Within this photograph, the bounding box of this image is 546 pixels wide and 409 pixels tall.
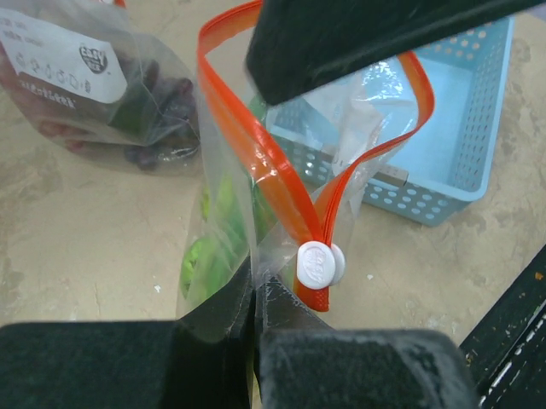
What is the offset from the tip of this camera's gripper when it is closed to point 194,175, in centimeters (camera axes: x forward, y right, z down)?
(24.2, -8.9, -6.2)

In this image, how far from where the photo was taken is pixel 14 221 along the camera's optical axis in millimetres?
364

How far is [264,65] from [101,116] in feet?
0.857

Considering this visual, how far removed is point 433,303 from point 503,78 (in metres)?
0.243

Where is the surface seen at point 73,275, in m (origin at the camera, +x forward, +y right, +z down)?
(0.334, -0.207, 0.069)

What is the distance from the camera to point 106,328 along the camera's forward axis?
3.3cm

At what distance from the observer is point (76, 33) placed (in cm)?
23.2

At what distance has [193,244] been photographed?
32.4cm

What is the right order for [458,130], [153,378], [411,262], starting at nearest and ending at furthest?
[153,378] → [411,262] → [458,130]

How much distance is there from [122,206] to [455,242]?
1.195 ft

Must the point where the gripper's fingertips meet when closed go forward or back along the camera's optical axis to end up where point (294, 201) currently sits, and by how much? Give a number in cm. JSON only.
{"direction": "back", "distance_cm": 4.1}

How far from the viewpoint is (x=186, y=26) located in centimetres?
53.0

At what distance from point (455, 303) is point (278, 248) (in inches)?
10.79

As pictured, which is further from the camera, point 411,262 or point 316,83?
point 411,262

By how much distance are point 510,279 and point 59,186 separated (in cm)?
50.1

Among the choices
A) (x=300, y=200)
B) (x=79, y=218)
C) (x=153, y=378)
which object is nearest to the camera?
(x=153, y=378)

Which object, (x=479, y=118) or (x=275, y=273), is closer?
(x=275, y=273)

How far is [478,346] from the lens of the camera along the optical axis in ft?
0.979

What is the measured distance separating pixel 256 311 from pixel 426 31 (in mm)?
72

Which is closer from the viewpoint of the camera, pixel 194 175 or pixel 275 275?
pixel 275 275

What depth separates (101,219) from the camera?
36.3cm

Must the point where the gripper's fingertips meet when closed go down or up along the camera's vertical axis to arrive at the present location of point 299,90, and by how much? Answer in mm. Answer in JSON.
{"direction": "up", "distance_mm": 51}

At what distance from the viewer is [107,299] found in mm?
322

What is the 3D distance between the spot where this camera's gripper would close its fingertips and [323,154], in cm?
17.6

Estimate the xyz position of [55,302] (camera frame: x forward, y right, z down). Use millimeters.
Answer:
(320, -217, 93)

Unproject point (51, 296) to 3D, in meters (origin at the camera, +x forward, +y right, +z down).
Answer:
(0.323, -0.223, 0.088)

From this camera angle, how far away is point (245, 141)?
0.358 feet
